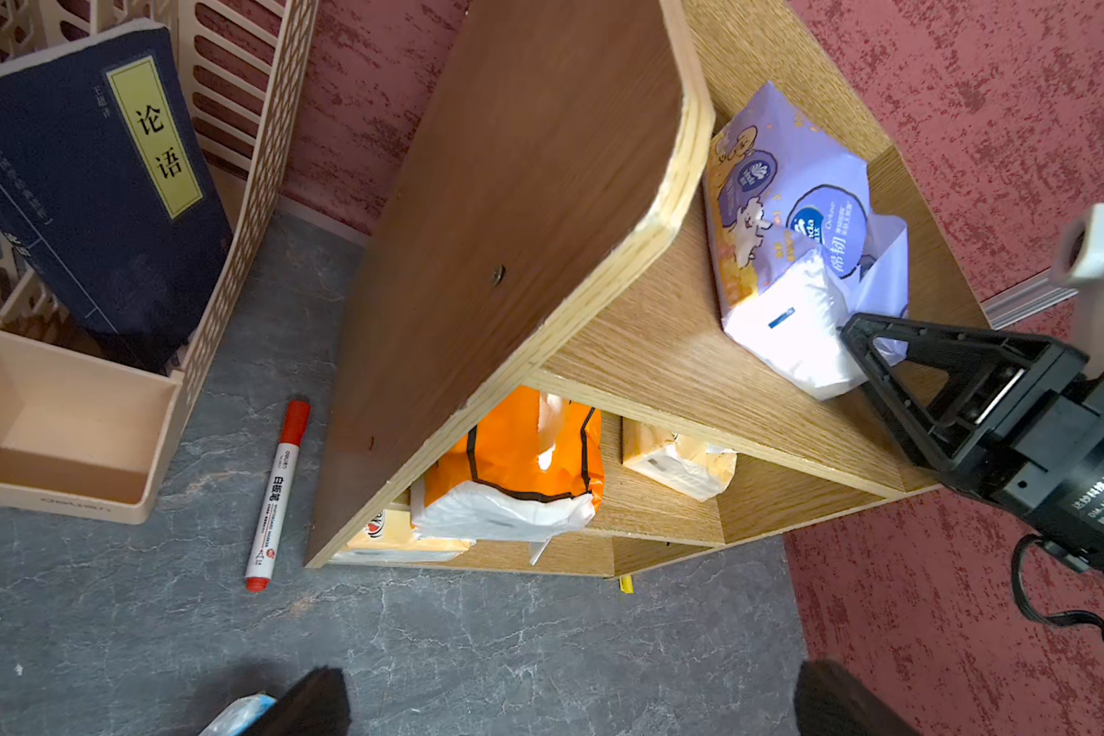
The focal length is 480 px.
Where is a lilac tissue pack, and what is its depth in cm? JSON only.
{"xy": [788, 227], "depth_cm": 23.0}
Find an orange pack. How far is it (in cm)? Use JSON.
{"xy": [524, 452], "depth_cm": 24.4}
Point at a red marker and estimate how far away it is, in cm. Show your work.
Pixel: (276, 497)
Opposite edges: (254, 592), (300, 398)
Size in pixels = sqrt((300 - 254)**2 + (592 - 398)**2) = 199 px
True size ~ 14.7 cm
Depth = focal length * true size / size in pixels = 480 * 14.7 / 199 = 35.5 cm
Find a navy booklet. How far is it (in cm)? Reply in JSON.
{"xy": [86, 184], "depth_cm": 27.7}
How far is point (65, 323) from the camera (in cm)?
32.6
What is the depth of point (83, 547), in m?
0.31
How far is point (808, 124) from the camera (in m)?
0.25
